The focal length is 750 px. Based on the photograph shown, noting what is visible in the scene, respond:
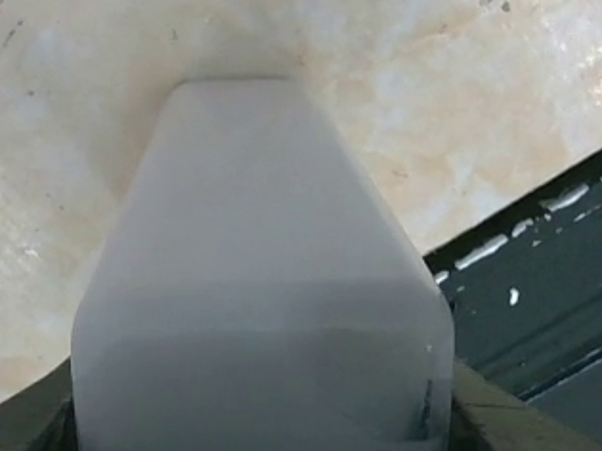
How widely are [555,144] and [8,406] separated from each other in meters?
0.20

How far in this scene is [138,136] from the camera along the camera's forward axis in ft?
0.77

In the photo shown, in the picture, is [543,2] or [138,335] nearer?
[138,335]

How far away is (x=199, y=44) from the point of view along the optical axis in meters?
0.23

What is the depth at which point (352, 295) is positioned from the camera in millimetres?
92

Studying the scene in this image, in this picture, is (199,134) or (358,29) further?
(358,29)

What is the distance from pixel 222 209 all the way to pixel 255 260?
22 mm

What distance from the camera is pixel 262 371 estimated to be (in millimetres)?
91

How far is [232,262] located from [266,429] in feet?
0.07

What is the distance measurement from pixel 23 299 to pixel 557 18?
0.20m

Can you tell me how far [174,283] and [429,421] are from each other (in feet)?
0.12

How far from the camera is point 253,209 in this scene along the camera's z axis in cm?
11.8

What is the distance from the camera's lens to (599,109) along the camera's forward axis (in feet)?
0.82

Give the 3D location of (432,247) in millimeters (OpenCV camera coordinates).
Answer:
(45, 8, 260)

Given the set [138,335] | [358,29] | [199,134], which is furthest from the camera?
[358,29]

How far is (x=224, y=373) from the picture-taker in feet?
0.30

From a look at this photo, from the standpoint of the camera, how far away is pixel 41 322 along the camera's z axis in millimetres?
254

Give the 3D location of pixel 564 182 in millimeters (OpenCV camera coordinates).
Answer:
(89, -14, 257)

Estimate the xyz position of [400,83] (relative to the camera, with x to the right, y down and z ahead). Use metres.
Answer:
(0.031, -0.045, 0.239)

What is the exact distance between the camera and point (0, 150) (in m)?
0.23

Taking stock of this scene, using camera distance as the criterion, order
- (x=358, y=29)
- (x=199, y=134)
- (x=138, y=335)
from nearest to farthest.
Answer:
(x=138, y=335) → (x=199, y=134) → (x=358, y=29)

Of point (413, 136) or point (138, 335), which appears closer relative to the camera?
point (138, 335)

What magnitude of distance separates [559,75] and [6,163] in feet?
0.59
